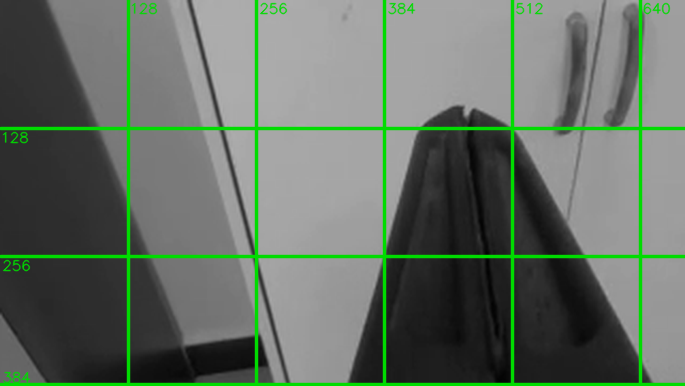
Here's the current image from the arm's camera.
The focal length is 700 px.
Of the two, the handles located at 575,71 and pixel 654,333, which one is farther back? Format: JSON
{"answer": "pixel 654,333"}
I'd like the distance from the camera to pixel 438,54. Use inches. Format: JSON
{"answer_in": 17}
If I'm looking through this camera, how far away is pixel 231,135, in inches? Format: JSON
{"answer_in": 18}
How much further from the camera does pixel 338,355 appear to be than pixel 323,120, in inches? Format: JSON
{"answer_in": 7}
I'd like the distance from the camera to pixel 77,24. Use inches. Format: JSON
{"answer_in": 28}
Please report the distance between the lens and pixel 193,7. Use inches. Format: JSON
{"answer_in": 15}
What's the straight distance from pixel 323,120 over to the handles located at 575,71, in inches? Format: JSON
{"answer_in": 7}
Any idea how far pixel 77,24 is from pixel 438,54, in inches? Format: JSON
{"answer_in": 17}
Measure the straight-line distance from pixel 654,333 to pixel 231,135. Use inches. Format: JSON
{"answer_in": 19}
